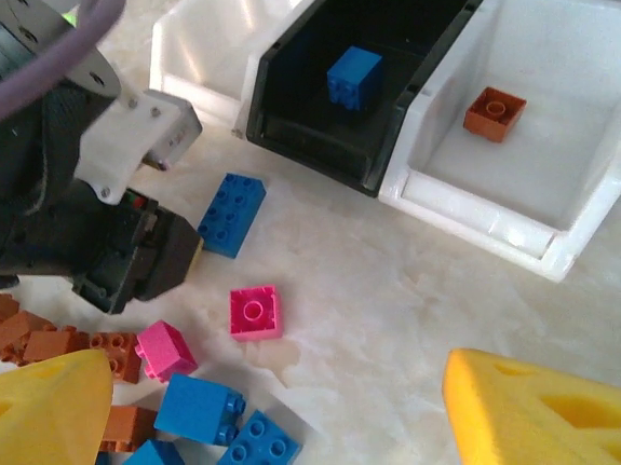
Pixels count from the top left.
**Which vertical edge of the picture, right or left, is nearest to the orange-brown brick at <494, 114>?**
right

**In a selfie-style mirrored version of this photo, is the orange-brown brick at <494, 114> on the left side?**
yes

